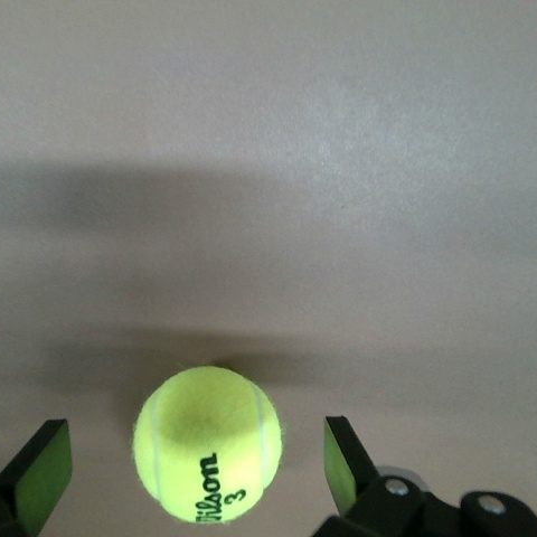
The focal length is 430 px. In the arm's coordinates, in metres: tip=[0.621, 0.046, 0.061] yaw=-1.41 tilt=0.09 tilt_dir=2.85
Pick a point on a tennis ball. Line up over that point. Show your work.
Tennis ball: pixel (207, 443)
Spot straight below the gripper: (202, 400)
Error right in the image ≈ 0.003 m
Error up in the image ≈ -0.013 m
Image right, in the arm's axes = (cos(yaw), sin(yaw)) = (cos(-1.41), sin(-1.41)) = (0.160, -0.987)
Image up, in the arm's axes = (-sin(yaw), cos(yaw)) = (0.987, 0.160)
Move = error right × image right + error up × image up = 0.003 × (0.160, -0.987) + (-0.013) × (0.987, 0.160) = (-0.012, -0.005) m
Goal = tip + move = (0.621, 0.046) + (-0.012, -0.005) = (0.609, 0.041) m
Length of the move = √((-0.012)² + (-0.005)²) = 0.013 m
Already lined up (within 0.02 m)? 0.013 < 0.02, so yes
